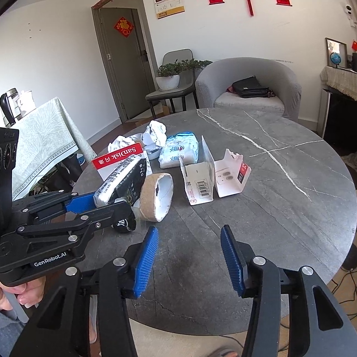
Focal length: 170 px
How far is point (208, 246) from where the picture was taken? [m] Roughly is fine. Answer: Roughly 0.14 m.
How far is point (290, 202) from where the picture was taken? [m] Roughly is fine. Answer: Roughly 0.15 m.
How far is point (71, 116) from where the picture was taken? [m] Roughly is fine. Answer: Roughly 1.70 m.
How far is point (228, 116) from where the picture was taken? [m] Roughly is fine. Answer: Roughly 0.37 m.
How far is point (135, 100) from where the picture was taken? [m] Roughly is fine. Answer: Roughly 2.47 m.
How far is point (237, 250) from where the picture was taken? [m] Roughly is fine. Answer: Roughly 0.08 m.
